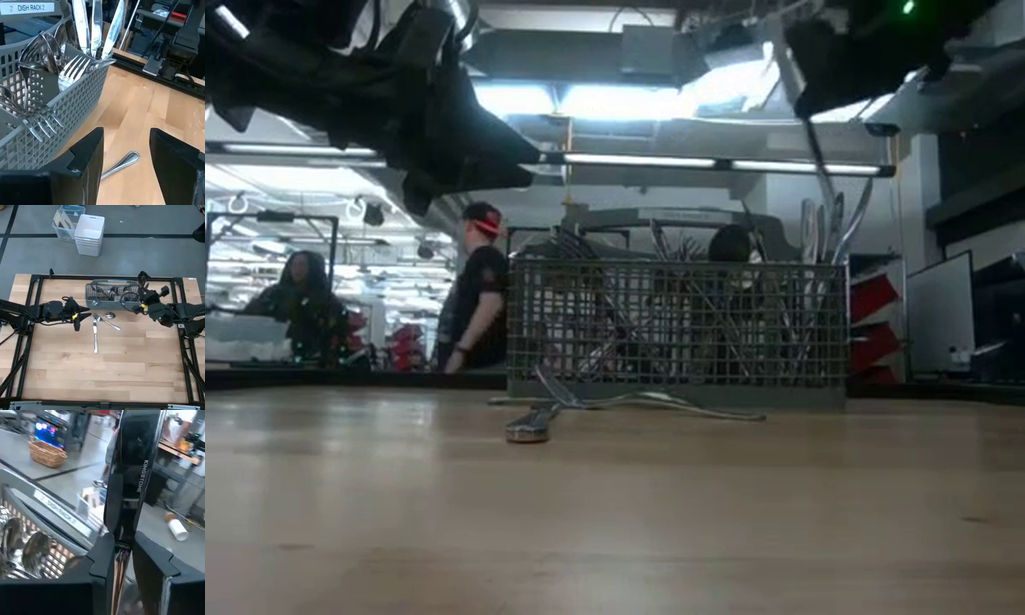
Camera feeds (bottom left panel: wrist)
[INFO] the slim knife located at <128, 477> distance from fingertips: 1.5 inches
